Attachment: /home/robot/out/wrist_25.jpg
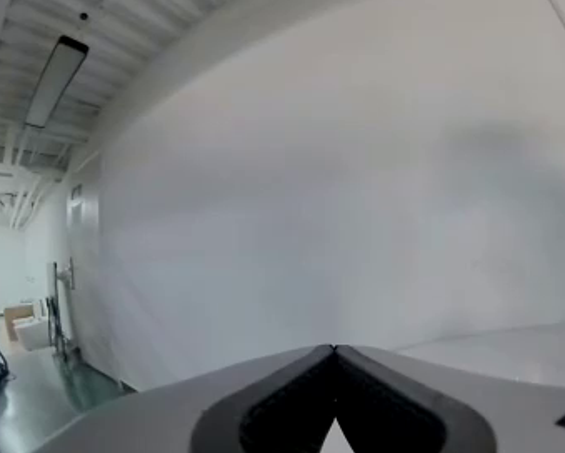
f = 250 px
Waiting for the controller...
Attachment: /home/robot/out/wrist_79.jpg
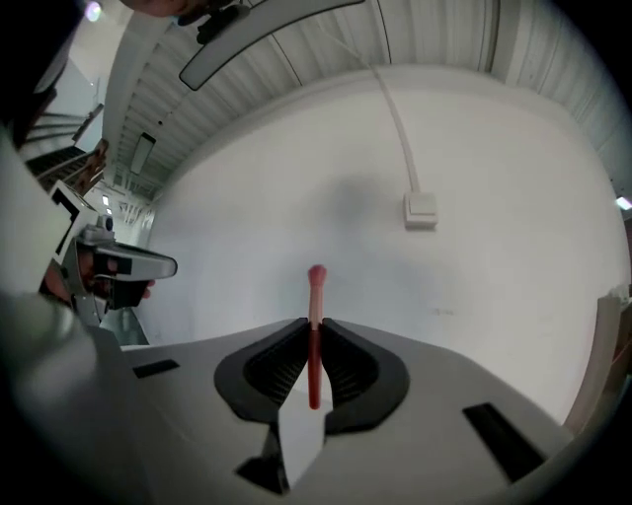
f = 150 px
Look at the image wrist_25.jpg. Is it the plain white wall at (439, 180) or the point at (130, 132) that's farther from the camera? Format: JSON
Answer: {"answer": "point at (130, 132)"}
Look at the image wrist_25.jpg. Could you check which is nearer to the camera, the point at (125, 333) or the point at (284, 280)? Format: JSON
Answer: {"answer": "point at (284, 280)"}
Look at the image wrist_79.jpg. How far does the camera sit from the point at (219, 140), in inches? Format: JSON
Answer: {"answer_in": 43.8}
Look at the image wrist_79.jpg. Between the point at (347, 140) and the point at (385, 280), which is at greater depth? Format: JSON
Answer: {"answer": "point at (347, 140)"}
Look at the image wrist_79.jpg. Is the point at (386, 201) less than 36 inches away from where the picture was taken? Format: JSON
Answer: {"answer": true}
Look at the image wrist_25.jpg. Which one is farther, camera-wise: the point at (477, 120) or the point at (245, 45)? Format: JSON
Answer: {"answer": "point at (245, 45)"}
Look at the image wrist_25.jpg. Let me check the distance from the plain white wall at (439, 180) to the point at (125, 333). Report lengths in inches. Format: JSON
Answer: {"answer_in": 87.0}
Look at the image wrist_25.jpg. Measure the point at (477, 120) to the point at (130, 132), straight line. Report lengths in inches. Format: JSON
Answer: {"answer_in": 83.6}
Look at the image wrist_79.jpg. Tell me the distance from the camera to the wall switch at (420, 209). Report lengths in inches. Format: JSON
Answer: {"answer_in": 13.2}
